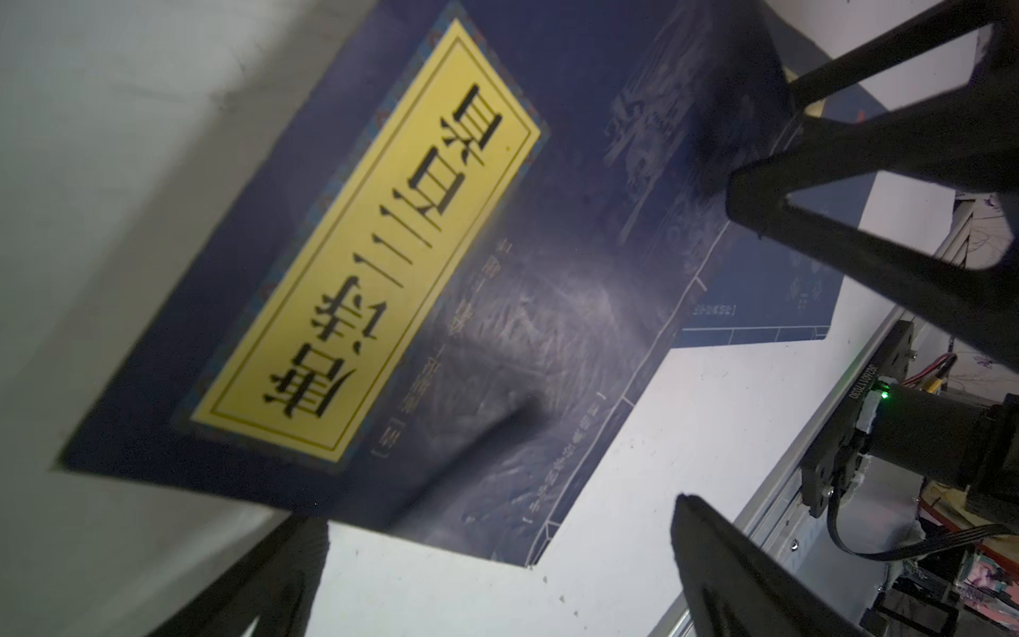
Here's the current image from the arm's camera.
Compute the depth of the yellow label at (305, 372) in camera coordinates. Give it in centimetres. Around 7.6 centimetres
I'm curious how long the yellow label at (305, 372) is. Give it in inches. Around 3.5 inches
